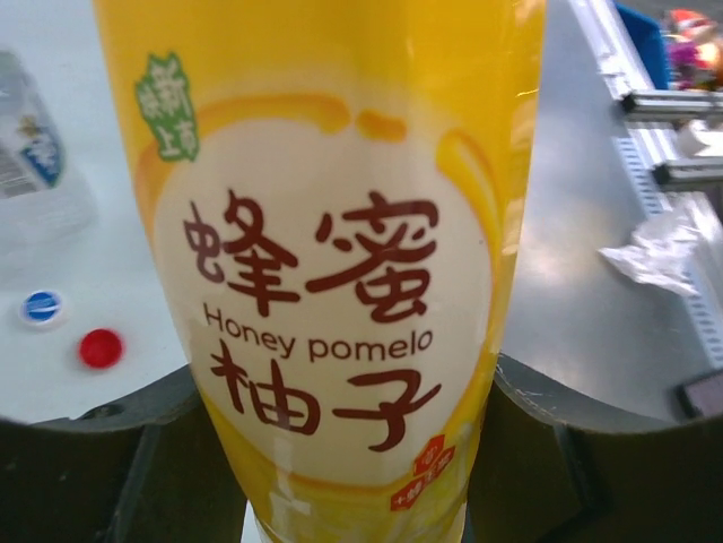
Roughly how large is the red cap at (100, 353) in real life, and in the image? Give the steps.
True size: about 3.1 cm
Edge pixels: (100, 329), (100, 368)
Apparent size = 368 - 329 = 39 px
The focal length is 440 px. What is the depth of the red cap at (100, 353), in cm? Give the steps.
Depth = focal length * true size / apparent size = 440 * 3.1 / 39 = 35.0 cm
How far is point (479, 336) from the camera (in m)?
0.07
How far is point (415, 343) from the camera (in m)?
0.06
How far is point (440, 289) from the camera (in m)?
0.06
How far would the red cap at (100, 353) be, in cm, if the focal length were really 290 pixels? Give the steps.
Depth = focal length * true size / apparent size = 290 * 3.1 / 39 = 23.1 cm
